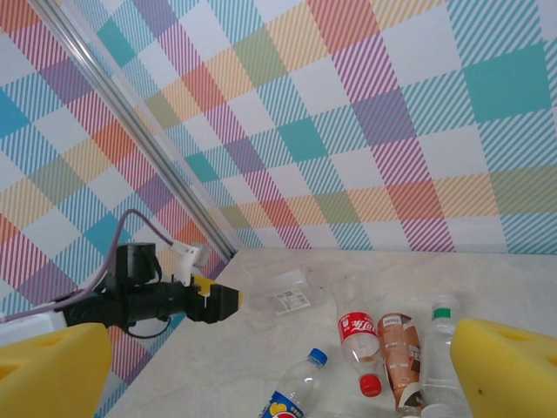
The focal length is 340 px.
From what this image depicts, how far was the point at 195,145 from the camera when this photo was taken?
34.54 inches

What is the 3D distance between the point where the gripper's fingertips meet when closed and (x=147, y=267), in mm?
483

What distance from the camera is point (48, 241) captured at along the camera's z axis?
76.8cm

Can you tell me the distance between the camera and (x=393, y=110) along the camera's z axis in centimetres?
55.2

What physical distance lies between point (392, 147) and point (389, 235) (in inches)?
8.52

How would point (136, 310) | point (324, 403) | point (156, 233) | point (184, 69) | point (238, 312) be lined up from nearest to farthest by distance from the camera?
point (136, 310)
point (324, 403)
point (184, 69)
point (238, 312)
point (156, 233)

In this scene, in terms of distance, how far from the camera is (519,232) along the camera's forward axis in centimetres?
57.7

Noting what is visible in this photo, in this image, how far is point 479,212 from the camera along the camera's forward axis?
591mm

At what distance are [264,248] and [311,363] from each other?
19.10 inches

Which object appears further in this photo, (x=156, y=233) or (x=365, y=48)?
(x=156, y=233)

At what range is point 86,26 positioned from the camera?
0.802 meters

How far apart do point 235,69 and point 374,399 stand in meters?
0.621

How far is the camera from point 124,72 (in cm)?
83.5

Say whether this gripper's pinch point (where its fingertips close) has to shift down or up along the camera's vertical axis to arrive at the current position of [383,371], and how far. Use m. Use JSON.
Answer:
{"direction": "down", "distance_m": 0.212}

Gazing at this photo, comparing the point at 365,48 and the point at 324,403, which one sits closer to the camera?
the point at 365,48

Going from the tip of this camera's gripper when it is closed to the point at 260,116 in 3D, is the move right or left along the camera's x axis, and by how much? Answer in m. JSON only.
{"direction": "left", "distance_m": 0.030}

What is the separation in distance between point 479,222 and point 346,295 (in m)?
0.284

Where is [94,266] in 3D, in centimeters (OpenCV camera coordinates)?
(-44.3, 13.9, 83.6)

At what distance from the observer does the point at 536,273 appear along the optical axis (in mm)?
543

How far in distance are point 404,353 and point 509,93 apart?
38.8 cm

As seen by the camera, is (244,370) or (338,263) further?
(338,263)

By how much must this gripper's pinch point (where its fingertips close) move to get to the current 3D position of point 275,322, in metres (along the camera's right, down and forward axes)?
(0.001, 0.212, 0.657)

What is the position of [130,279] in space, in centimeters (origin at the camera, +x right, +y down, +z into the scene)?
(-21.7, 10.5, 51.4)

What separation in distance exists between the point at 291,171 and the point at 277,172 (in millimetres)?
43

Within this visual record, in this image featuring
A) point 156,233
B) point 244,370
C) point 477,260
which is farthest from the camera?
point 156,233

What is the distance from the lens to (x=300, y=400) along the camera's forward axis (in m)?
0.550

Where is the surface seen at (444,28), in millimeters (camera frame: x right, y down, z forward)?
(223, -239, 445)
